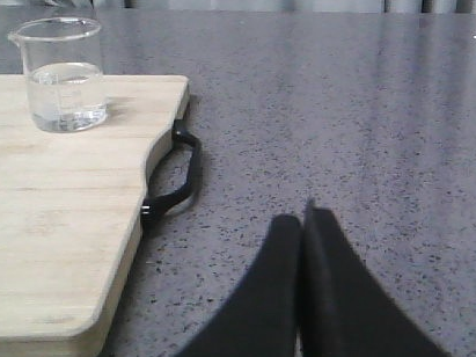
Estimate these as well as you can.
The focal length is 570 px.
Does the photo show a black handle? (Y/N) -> Y
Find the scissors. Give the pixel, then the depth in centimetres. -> I can't spot any scissors.
